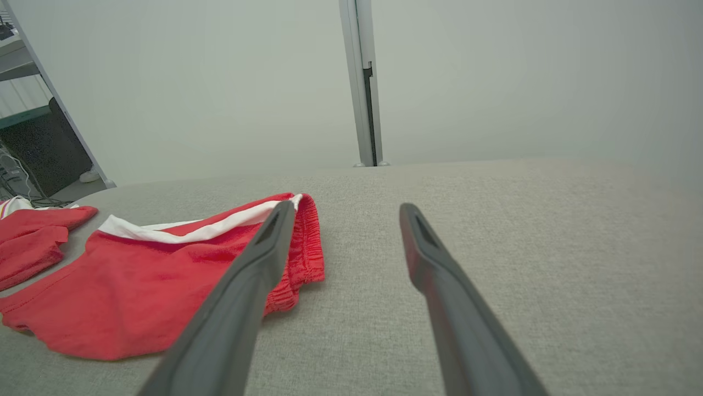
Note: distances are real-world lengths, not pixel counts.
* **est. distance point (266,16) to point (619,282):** 0.740m.
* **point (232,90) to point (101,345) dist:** 0.653m.
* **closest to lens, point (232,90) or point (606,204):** Point (606,204).
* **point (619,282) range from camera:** 0.195m.
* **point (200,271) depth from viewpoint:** 0.245m.
